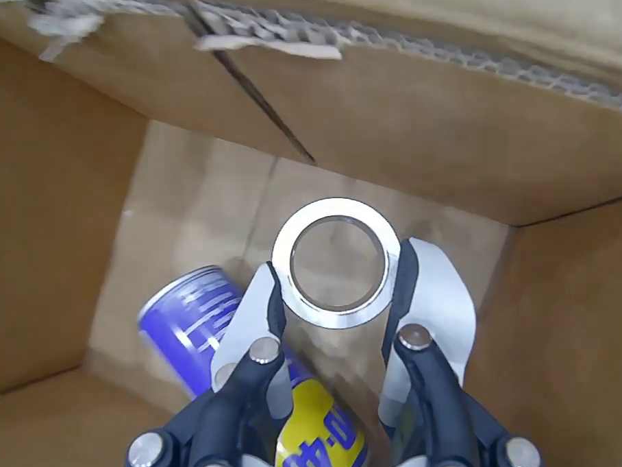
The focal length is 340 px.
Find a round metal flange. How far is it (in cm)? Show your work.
Location: (330, 208)
Edge pixels: (321, 326), (346, 198)
Size in pixels = √((346 - 321)² + (326 - 198)²) = 130 px
Physical size ≈ 5.1 cm
Distance = focal length · physical size / size in pixels = 340 · 5.1 / 130 = 13.3 cm
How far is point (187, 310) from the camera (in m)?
0.20
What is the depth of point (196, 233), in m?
0.27
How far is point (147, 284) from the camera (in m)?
0.27
